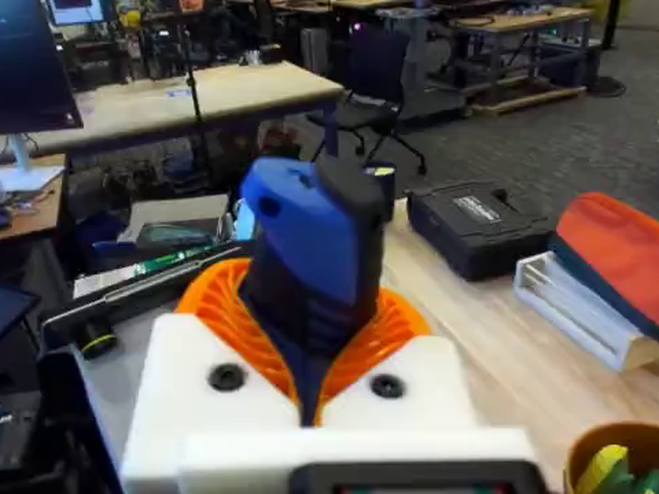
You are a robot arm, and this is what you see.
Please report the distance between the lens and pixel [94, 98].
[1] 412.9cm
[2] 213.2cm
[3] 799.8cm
2
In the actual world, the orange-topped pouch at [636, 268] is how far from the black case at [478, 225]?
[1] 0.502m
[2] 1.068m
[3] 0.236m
3
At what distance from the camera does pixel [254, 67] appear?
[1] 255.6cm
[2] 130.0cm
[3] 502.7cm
1
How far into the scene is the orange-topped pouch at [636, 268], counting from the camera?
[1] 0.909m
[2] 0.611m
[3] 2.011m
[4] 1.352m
2
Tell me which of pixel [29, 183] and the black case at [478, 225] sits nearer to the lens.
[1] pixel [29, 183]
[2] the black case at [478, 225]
2
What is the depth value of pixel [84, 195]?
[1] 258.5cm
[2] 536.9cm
1
